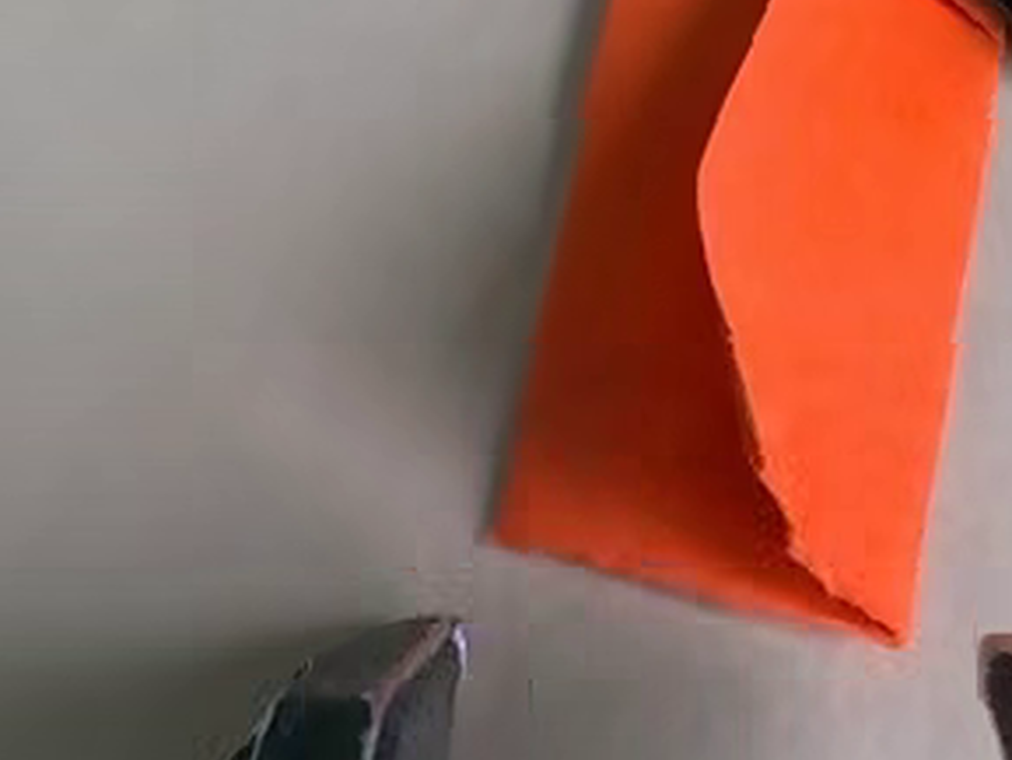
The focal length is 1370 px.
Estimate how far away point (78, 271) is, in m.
0.110
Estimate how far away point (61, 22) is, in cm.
11.8
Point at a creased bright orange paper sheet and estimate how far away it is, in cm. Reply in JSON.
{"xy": [807, 351], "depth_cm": 12.4}
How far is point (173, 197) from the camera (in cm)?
11.5
